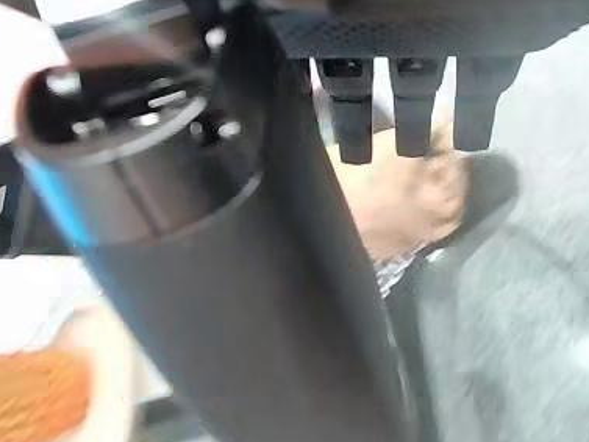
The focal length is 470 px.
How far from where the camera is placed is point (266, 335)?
71 millimetres

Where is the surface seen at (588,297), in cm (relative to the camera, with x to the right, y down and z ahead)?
(35.6, 9.4, 53.6)

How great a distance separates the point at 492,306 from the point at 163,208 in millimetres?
634

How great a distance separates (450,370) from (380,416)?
0.613m

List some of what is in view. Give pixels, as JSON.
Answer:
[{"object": "cloth", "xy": [413, 208]}]

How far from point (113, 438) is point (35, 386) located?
0.091 metres

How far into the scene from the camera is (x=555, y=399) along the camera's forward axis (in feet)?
1.802

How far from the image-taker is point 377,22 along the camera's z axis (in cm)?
6.3

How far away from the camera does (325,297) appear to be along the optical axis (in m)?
0.072

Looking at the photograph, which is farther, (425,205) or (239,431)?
(425,205)

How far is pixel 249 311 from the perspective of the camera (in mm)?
68

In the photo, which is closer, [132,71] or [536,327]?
[132,71]

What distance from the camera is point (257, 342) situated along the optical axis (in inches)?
2.82

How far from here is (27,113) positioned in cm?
6.0

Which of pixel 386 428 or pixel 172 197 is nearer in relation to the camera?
pixel 172 197

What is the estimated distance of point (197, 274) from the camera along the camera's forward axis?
0.209 feet

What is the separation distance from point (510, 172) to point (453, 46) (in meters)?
0.603

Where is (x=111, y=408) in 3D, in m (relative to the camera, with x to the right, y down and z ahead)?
(-0.175, 0.183, 0.519)
